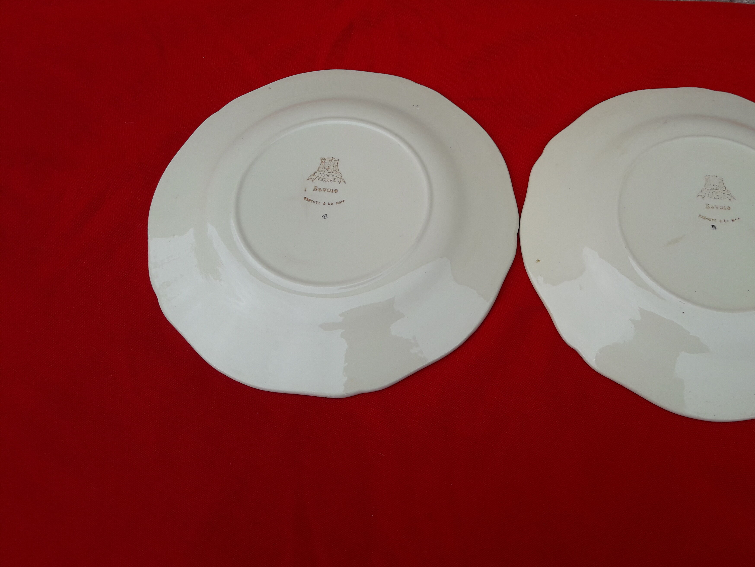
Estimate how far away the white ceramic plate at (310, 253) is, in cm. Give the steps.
Opposite edges: (148, 232), (517, 232)
Actual span ~ 24.6 cm
Apparent span = 517 - 148 = 369 px
Focal length ~ 720 px
Depth = focal length * actual span / apparent span = 720 * 24.6 / 369 = 48.0 cm
